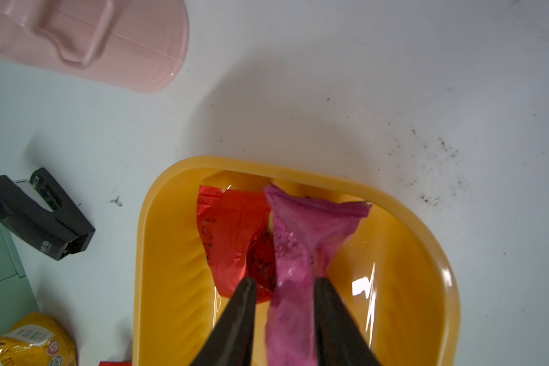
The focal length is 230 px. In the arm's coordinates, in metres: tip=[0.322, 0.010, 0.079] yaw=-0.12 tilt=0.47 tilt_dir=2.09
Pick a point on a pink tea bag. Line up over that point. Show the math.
Pink tea bag: at (313, 223)
Spot straight below the gripper: (287, 275)
Offset right in the picture ~ 0.010 m
Offset up in the picture ~ 0.022 m
Picture right, in the arm's axes = (cos(yaw), sin(yaw)) = (cos(-0.12), sin(-0.12)) = (0.993, -0.120)
Picture up, in the arm's axes = (-sin(yaw), cos(yaw)) = (0.120, 0.993)
Move = offset right * picture right + offset up * picture up = 0.010 * (0.993, -0.120) + 0.022 * (0.120, 0.993) = (0.013, 0.021) m
Goal = tip + move = (0.322, 0.010) + (0.013, 0.021) = (0.335, 0.031) m
Distance to move = sqrt(0.013**2 + 0.021**2) = 0.025 m
Lined up before moving (within 0.02 m)? 0.025 >= 0.02, so no
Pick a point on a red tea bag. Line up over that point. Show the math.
Red tea bag: at (231, 212)
Spot straight below the gripper: (287, 275)
Offset right in the picture ~ -0.039 m
Offset up in the picture ~ 0.020 m
Picture right, in the arm's axes = (cos(yaw), sin(yaw)) = (cos(-0.12), sin(-0.12)) = (0.993, -0.120)
Picture up, in the arm's axes = (-sin(yaw), cos(yaw)) = (0.120, 0.993)
Move = offset right * picture right + offset up * picture up = -0.039 * (0.993, -0.120) + 0.020 * (0.120, 0.993) = (-0.036, 0.025) m
Goal = tip + move = (0.322, 0.010) + (-0.036, 0.025) = (0.286, 0.035) m
Distance to move = sqrt((-0.036)**2 + 0.025**2) = 0.044 m
Lined up before moving (within 0.02 m)? 0.044 >= 0.02, so no
